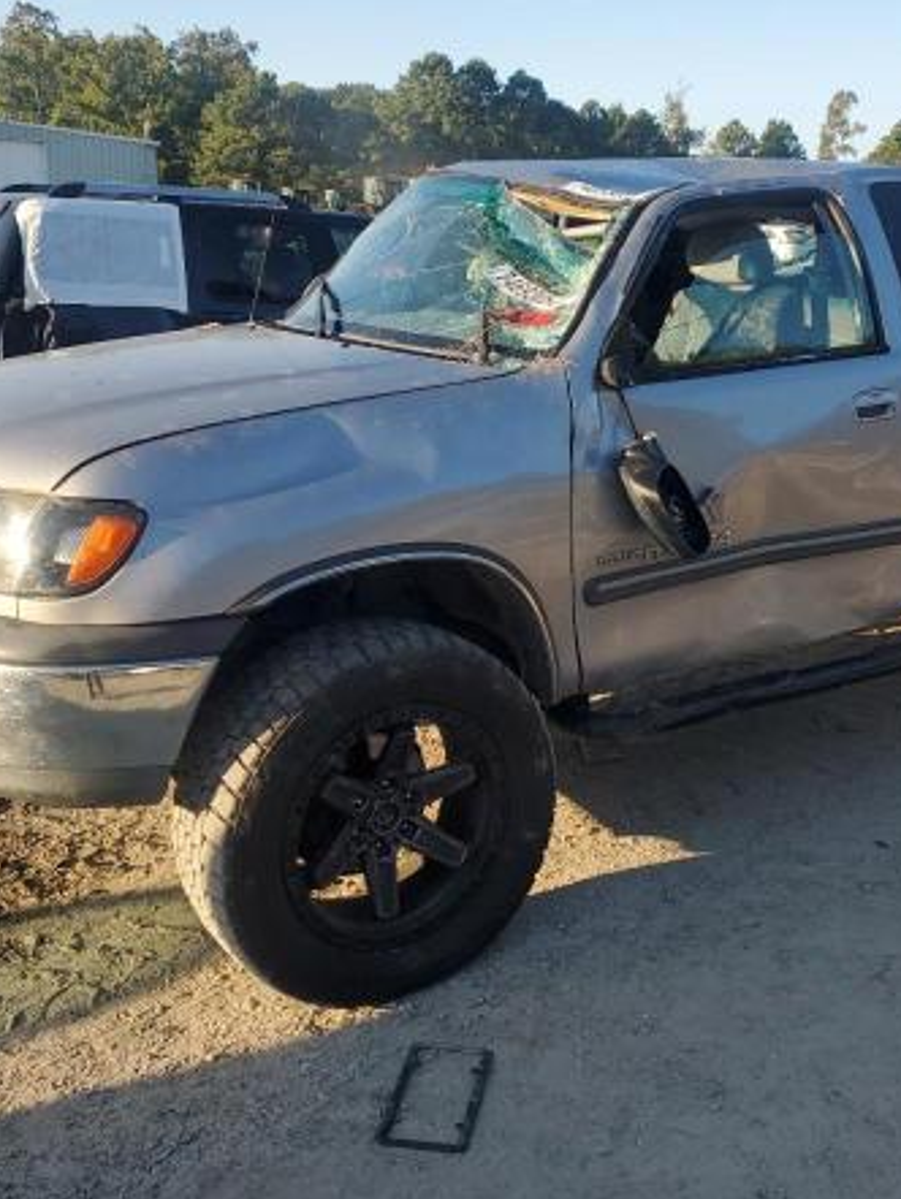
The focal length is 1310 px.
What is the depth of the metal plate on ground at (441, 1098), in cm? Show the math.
Endpoints: (448, 1043), (417, 1151)
True span ≈ 23.9 cm
Apparent span = √((448 - 417)² + (1151 - 1043)²) = 112 px
Depth = focal length · true span / apparent span = 1310 · 23.9 / 112 = 279.5 cm
